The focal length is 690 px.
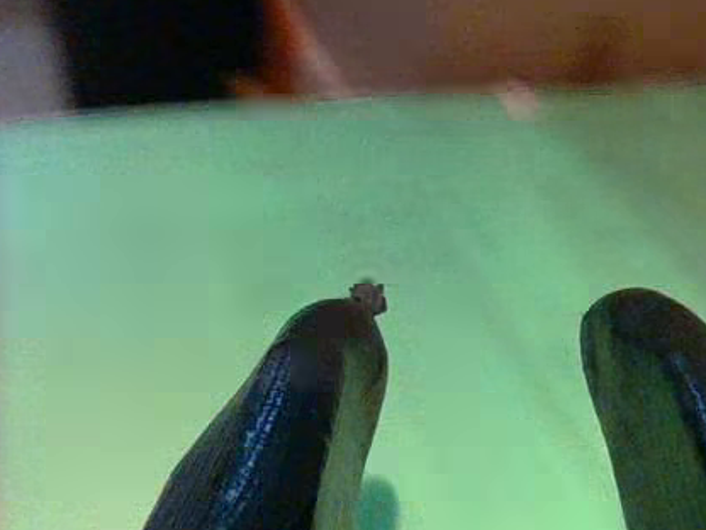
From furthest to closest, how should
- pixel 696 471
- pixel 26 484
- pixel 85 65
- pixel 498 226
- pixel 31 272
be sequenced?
pixel 85 65
pixel 498 226
pixel 31 272
pixel 26 484
pixel 696 471

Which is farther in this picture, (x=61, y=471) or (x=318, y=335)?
(x=61, y=471)

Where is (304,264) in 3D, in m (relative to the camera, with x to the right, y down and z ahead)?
(-0.024, 0.000, 0.361)

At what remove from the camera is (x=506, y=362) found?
325 mm

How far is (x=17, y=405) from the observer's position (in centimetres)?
28.6

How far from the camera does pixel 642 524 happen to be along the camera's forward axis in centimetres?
8.0

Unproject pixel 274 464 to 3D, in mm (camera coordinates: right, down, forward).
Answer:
(-7, 18, 64)

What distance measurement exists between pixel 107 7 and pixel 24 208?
55.4 cm

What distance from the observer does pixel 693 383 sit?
0.223 feet

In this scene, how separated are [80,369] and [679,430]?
10.85 inches

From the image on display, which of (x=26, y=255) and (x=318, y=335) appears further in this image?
(x=26, y=255)

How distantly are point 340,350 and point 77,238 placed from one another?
0.31 metres

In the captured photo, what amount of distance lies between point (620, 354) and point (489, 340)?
0.25m

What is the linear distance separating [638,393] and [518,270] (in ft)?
0.99

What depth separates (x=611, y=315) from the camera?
88 mm

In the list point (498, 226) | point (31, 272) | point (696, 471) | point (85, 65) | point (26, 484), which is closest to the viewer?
point (696, 471)

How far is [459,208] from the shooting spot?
0.41 meters

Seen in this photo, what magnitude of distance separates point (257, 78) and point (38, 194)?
1.744 ft

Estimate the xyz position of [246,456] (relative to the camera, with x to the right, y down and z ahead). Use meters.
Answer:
(-0.010, 0.018, 0.065)

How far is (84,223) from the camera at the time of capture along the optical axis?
36.5cm

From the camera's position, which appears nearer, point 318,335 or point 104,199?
point 318,335

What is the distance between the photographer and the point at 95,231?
1.187 ft

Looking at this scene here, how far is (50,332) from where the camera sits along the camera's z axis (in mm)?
312
